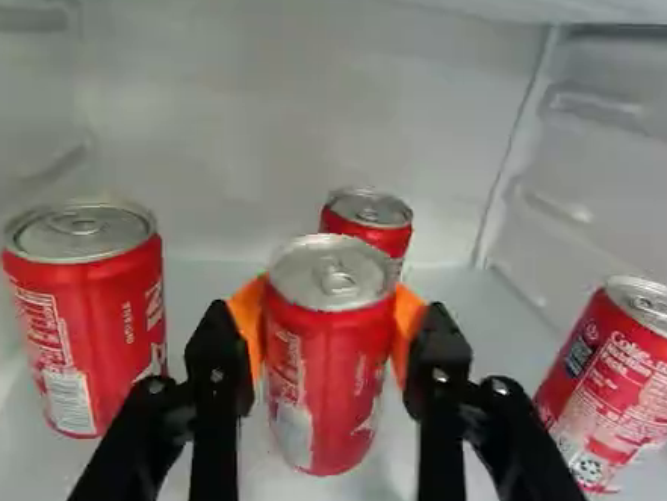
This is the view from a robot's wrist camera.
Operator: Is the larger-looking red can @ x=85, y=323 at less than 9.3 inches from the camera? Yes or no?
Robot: Yes
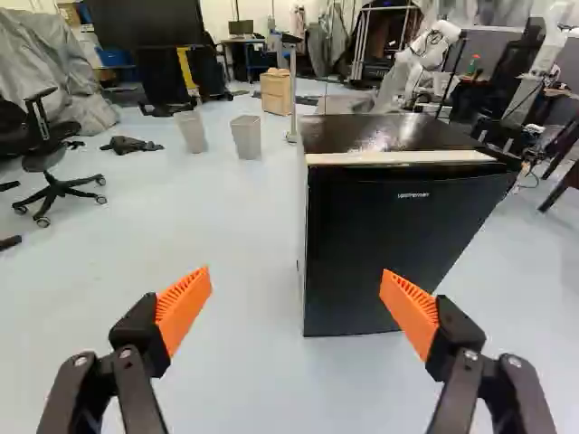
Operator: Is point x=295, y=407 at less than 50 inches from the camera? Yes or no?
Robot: Yes
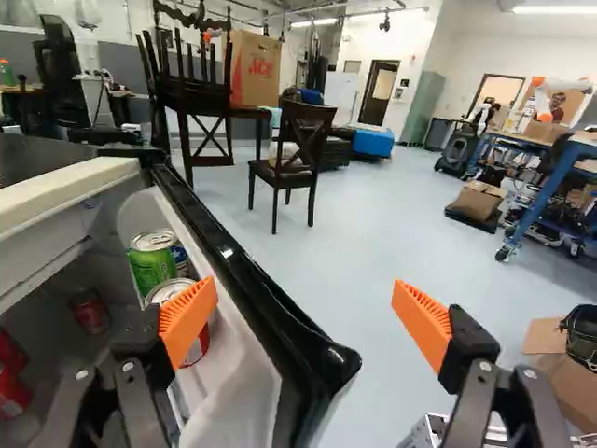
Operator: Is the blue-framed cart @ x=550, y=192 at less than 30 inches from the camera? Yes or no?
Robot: No
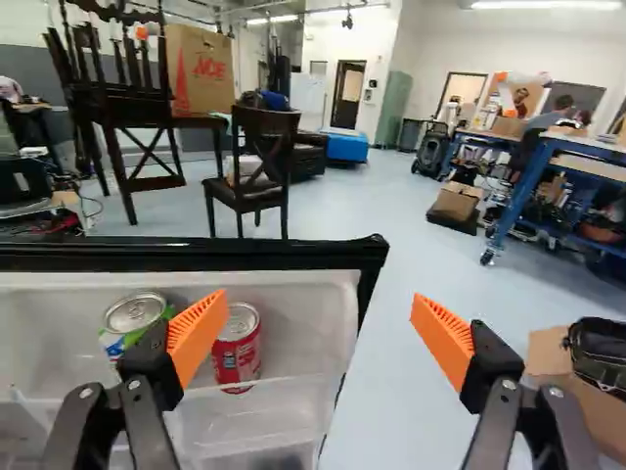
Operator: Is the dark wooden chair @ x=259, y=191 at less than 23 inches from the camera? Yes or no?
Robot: No
